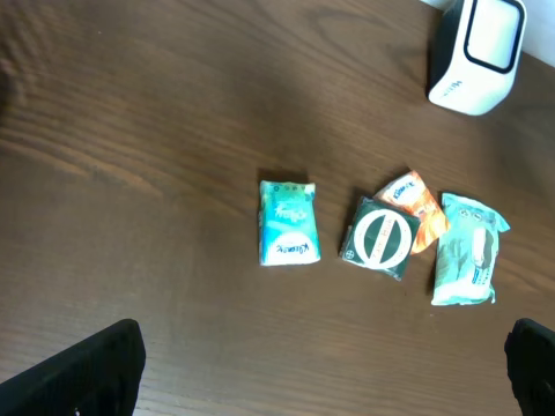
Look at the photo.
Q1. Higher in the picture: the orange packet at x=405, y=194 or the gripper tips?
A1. the orange packet at x=405, y=194

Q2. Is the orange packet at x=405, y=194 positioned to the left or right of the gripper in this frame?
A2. right

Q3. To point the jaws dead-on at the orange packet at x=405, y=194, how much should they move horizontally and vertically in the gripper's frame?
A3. right 0.085 metres, down 0.086 metres

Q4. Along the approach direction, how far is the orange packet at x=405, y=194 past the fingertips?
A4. approximately 0.285 metres

